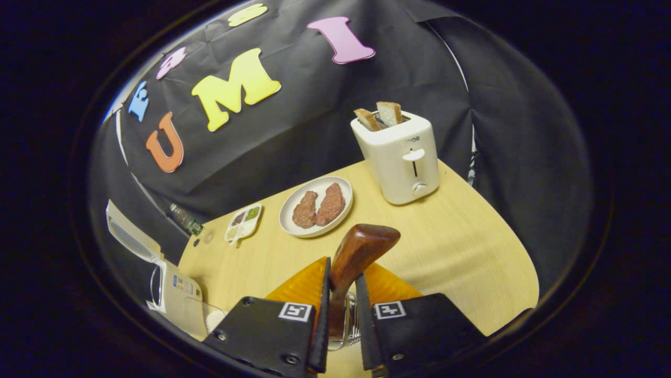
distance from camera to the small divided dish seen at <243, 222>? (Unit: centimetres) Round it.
49
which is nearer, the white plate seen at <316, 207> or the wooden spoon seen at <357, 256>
wooden spoon
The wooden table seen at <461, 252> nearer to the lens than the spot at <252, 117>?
yes
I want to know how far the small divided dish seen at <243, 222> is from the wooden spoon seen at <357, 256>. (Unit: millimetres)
522
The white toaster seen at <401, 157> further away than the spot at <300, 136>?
no
